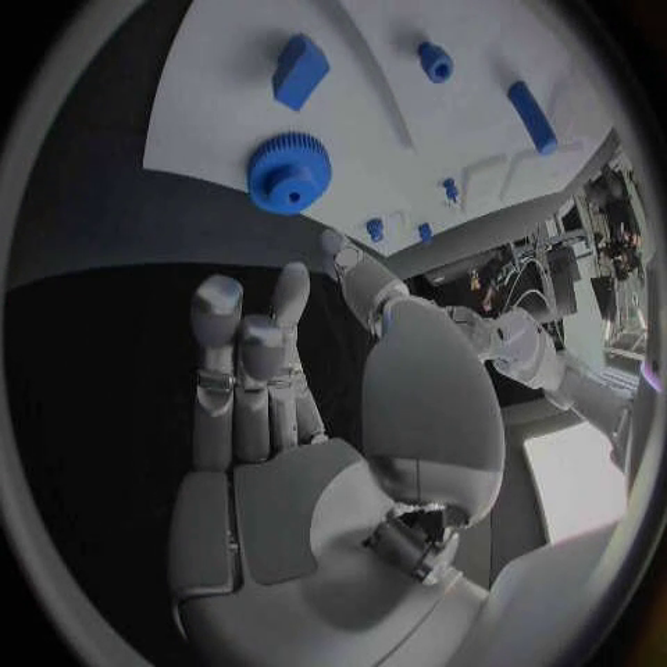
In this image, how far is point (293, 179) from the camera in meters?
0.103

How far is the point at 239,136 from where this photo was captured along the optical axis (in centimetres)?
8.0

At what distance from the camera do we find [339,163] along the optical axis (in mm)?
123

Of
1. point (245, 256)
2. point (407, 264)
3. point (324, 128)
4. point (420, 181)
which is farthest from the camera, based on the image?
point (407, 264)

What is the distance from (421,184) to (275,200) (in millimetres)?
154

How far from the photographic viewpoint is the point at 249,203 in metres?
0.145

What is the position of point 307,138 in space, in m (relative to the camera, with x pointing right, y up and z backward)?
(-0.013, 0.099, -0.094)

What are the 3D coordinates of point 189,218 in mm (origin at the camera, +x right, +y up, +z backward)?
(-123, 82, -127)

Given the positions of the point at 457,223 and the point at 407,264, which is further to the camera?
the point at 407,264

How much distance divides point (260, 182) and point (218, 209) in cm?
5.8

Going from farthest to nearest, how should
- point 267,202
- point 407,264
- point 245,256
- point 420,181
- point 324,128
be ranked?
point 407,264, point 245,256, point 420,181, point 267,202, point 324,128

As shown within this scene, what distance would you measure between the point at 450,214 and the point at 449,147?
0.513 feet

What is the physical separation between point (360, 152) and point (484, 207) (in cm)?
25.2

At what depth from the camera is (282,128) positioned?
0.085 metres

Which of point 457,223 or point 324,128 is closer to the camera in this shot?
point 324,128

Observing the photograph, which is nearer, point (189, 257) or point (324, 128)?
point (324, 128)

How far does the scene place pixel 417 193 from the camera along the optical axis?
0.586 ft

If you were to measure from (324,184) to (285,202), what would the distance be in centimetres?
3.1

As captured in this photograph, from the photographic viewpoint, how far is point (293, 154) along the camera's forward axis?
0.310 feet

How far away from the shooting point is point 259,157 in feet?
0.302

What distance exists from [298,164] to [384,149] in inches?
2.75

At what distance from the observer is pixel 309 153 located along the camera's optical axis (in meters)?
0.096

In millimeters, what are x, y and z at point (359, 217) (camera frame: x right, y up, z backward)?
(38, 114, -211)
